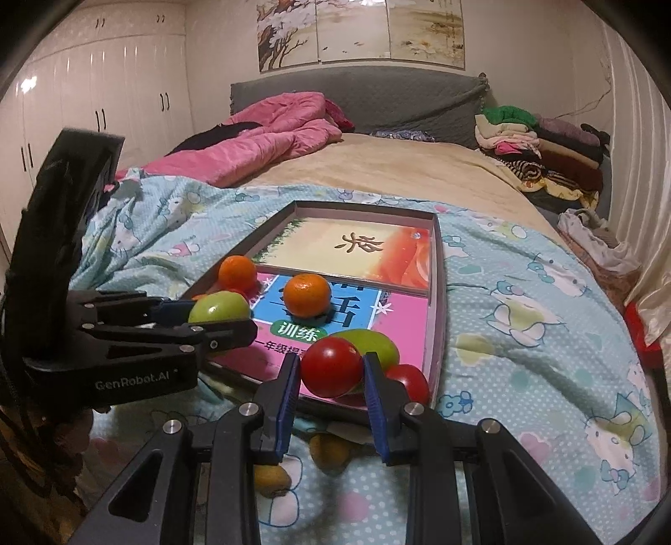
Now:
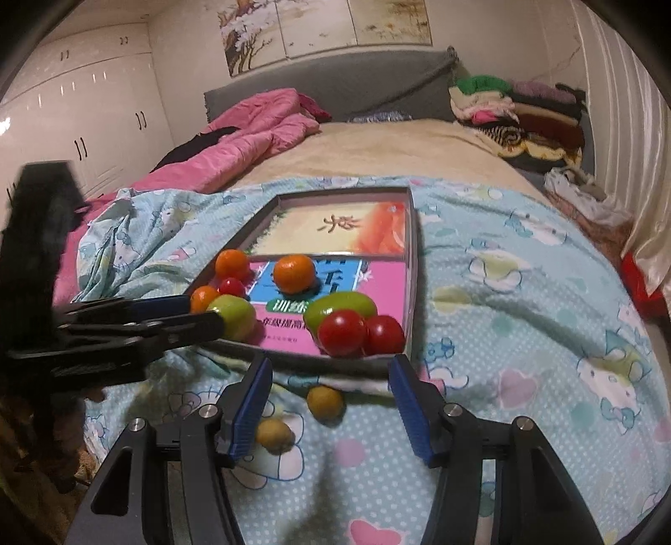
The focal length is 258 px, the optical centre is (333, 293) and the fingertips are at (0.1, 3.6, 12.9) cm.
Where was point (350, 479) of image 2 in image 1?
[350, 534]
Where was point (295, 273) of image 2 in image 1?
[310, 294]
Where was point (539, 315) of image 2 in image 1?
[559, 373]
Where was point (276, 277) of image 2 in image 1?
[287, 296]
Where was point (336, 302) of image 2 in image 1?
[352, 335]
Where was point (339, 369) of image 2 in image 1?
[350, 418]
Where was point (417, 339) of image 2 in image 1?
[436, 389]
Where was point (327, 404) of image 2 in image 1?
[331, 453]
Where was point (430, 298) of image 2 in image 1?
[453, 344]
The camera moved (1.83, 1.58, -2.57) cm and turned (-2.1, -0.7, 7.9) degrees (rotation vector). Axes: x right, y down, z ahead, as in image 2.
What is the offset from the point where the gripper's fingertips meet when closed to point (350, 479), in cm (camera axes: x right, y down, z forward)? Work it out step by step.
Match in image 1: (350, 534)
Lens distortion: too large to triangulate
Estimated depth ≈ 12.8 cm
Right of the camera ≈ 1.1 cm
Down from the camera ≈ 11.4 cm
Offset = (right, down, depth) − fingertips = (1.1, 11.4, 12.8) − (0.1, 3.6, 12.9) = (1.0, 7.8, -0.1) cm
Would closing now pinch that exact spot? no
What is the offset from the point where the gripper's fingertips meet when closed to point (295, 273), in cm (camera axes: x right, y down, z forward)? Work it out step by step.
Match in image 1: (310, 294)
Lens distortion: small
With the camera's turn undone = (310, 294) rotated by (2.1, 0.7, -7.9) degrees = (313, 288)
Disparity in x = 313 − 295 = 18 px
Pixels from centre = 313 − 333 = -20 px
Depth = (focal length × move right − pixels from centre × move ahead) ÷ disparity = (258 × 1.83 − (-20) × (-2.57)) ÷ 18 = (472.14 − 51.4) ÷ 18 = 420.74 ÷ 18 = 23.4 cm
Right of the camera = (x − centre x) × depth ÷ focal length = (295 − 333) × 23.4 ÷ 258 = -3.4 cm
Down from the camera = (y − centre y) × depth ÷ focal length = (273 − 293) × 23.4 ÷ 258 = -1.8 cm
Offset = (right, down, depth) − fingertips = (-3.4, -1.8, 23.4) − (0.1, 3.6, 12.9) = (-3.5, -5.4, 10.5) cm
Would closing now pinch that exact spot? no
